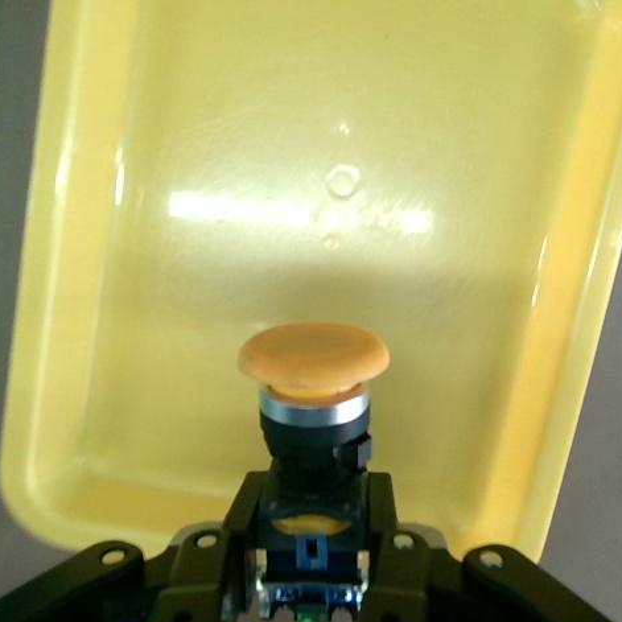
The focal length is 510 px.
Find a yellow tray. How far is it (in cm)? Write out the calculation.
Pixel: (411, 172)
Edge pixels: (21, 271), (612, 279)
Apparent span = √((612 − 21)² + (279 − 271)²) = 591 px
Physical span ≈ 27.0 cm
Distance = focal length × physical span / apparent span = 510 × 27.0 / 591 = 23.3 cm
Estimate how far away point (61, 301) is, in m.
0.24
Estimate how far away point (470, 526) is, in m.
0.28
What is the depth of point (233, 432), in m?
0.27
